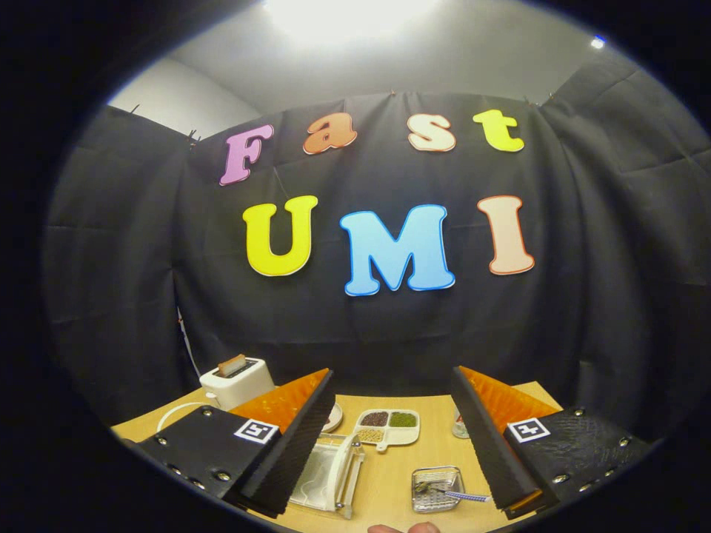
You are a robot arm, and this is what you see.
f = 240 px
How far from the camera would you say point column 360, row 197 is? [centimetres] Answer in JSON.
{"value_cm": 76.6}
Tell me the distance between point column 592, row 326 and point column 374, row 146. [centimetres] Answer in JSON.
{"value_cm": 105.8}
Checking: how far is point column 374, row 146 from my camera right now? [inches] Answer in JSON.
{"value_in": 30.2}
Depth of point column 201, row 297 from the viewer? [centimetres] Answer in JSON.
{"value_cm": 87.0}
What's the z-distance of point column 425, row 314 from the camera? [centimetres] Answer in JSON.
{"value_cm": 70.4}
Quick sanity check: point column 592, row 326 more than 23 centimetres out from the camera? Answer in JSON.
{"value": true}
